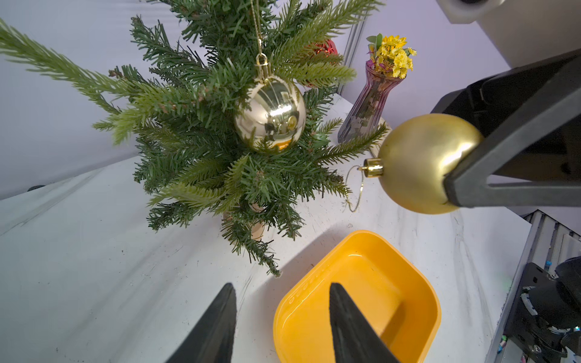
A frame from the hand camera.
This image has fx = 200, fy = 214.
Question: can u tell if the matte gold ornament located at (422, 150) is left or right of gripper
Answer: right

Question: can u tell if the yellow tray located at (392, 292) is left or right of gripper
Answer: right

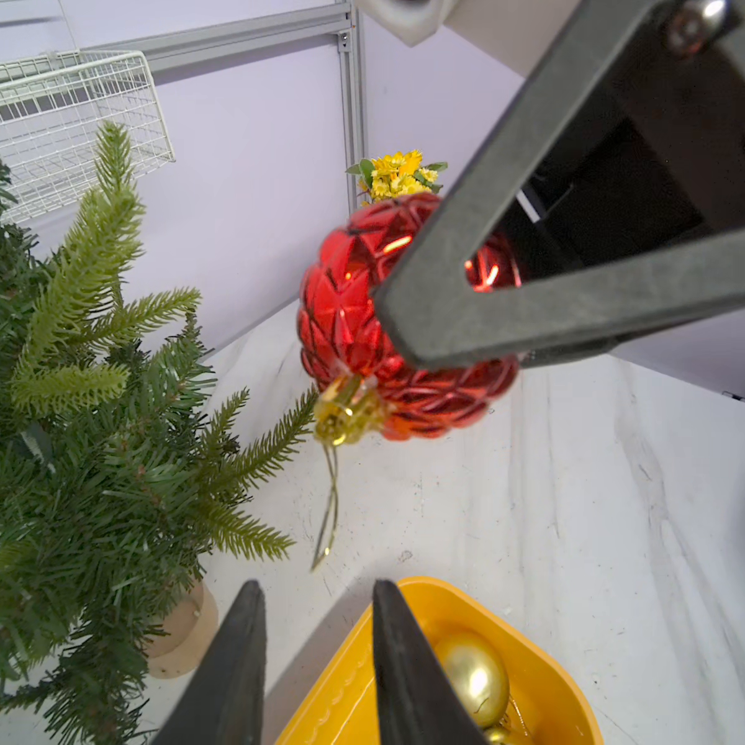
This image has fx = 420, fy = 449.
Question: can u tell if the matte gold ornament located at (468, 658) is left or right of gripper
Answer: right

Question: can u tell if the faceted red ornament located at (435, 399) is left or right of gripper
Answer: right

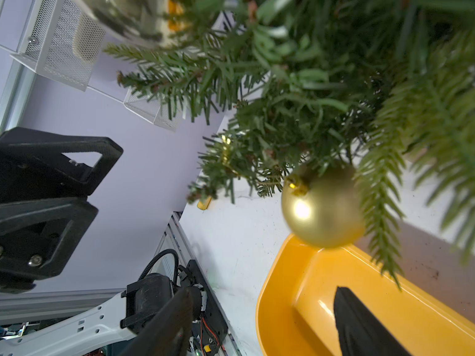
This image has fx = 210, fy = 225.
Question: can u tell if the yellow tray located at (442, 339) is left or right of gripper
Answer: right

